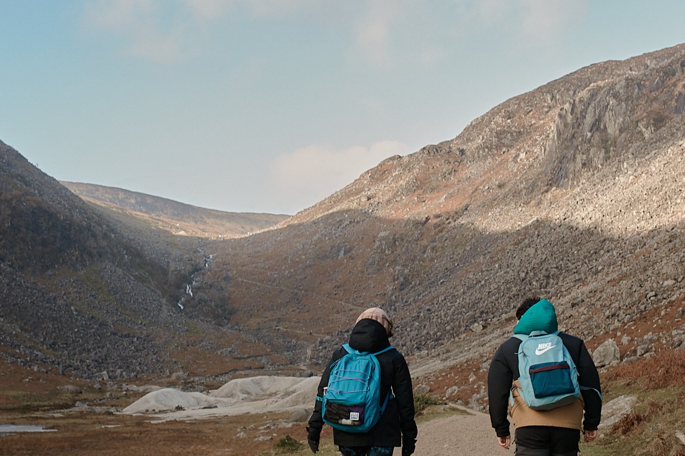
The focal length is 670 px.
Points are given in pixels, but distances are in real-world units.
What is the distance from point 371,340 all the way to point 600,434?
1231 centimetres

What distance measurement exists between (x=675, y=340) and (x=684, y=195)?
115 feet

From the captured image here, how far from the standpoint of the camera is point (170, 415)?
213 ft

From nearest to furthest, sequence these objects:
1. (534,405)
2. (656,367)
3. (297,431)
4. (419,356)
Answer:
(534,405) < (656,367) < (297,431) < (419,356)

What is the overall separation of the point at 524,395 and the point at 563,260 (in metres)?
64.0

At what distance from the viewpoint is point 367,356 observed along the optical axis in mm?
8213

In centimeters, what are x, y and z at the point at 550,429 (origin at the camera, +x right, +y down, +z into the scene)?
(235, 228, 726)

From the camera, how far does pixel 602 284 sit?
48839 millimetres

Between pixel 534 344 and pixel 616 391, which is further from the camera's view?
pixel 616 391

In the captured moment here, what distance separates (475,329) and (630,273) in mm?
20558

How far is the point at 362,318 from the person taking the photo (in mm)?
8504

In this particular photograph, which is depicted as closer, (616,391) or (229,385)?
(616,391)

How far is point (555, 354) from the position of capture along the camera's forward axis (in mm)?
7380

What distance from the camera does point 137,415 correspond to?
6699 centimetres

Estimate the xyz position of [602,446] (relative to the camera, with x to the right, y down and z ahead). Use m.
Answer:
(6.67, 5.60, 16.39)

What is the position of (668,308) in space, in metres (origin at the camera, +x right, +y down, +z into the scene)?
(16.87, 4.18, 33.53)

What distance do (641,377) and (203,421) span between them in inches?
1790

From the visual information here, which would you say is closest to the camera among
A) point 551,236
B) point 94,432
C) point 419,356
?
point 94,432

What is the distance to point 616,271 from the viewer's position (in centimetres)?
5011

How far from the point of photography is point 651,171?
72.4 m

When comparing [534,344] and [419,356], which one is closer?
[534,344]

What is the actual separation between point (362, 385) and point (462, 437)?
15174 millimetres

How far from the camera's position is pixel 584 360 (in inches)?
296
